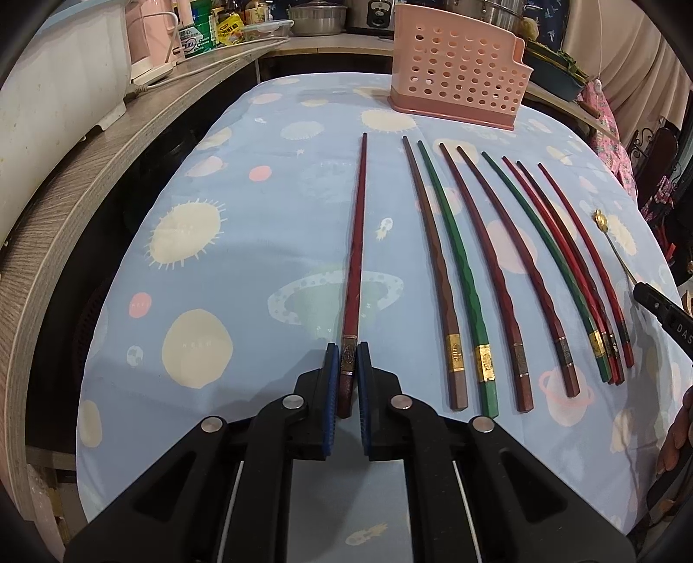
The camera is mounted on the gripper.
dark red chopstick visible: yes
pink perforated utensil holder in view: yes
